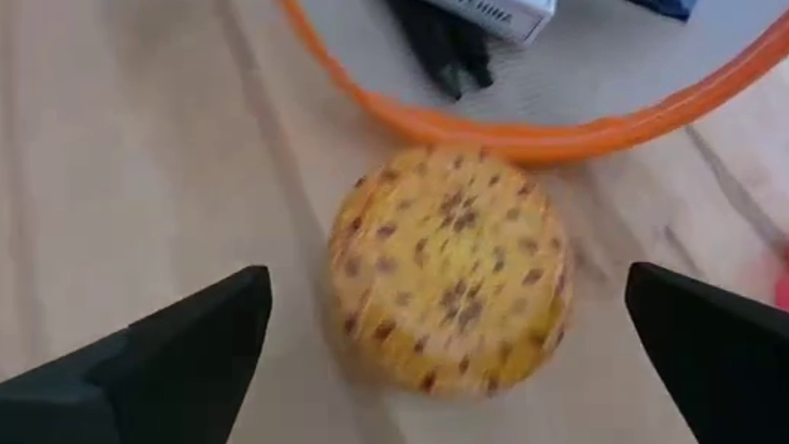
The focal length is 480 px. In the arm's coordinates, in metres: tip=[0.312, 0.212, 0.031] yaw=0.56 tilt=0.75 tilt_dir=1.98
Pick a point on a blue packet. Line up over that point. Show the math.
Blue packet: at (669, 0)
Where the gripper would land: (444, 284)
Error right in the picture ≈ 0.095 m
Error up in the picture ≈ 0.115 m
Picture right, in the arm's axes = (cos(yaw), sin(yaw)) = (cos(0.56), sin(0.56)) = (0.847, 0.531)
Picture up, in the arm's axes = (-sin(yaw), cos(yaw)) = (-0.531, 0.847)
Move = error right * picture right + error up * picture up = 0.095 * (0.847, 0.531) + 0.115 * (-0.531, 0.847) = (0.019, 0.148) m
Goal = tip + move = (0.312, 0.212) + (0.019, 0.148) = (0.331, 0.360) m
Distance to move = sqrt(0.019^2 + 0.148^2) = 0.149 m
Lined up before the move (within 0.02 m)? 0.149 >= 0.02, so no
